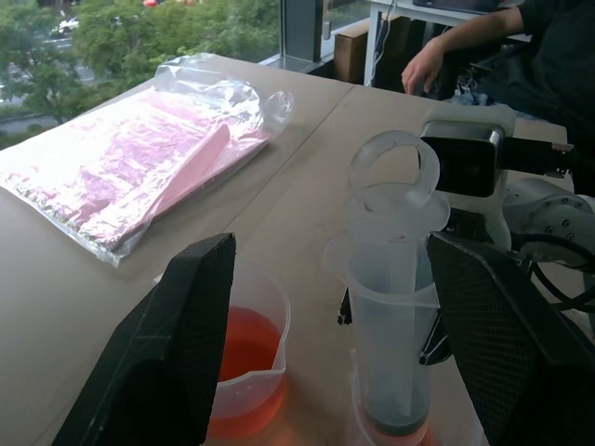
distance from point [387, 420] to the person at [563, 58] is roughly ninety-seven centimetres
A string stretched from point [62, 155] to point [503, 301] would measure fifty-five centimetres.
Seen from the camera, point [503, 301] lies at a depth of seven centimetres.
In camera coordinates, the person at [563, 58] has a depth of eighty-four centimetres.
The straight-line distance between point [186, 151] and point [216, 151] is four centimetres.
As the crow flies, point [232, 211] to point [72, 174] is twenty-one centimetres.
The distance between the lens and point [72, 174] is forty-five centimetres.
